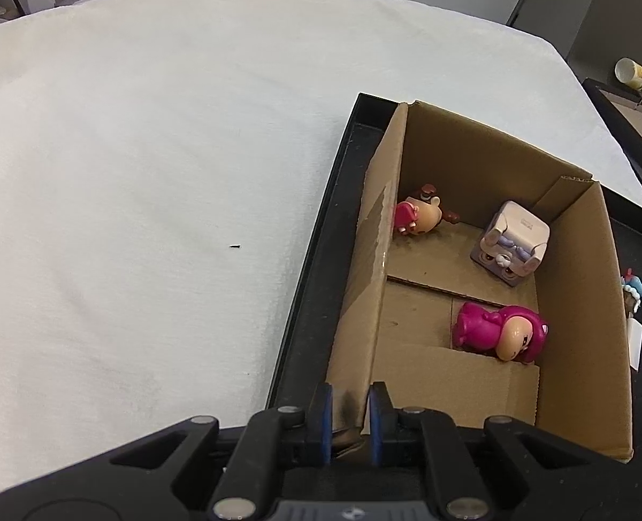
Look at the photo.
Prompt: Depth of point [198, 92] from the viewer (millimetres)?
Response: ~363 millimeters.

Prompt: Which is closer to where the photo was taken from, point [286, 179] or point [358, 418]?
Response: Point [358, 418].

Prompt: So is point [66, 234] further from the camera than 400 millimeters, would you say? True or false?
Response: False.

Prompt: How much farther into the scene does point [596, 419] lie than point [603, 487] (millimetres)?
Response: ~127 millimeters.

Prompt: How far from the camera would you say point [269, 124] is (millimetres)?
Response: ~348 millimeters.

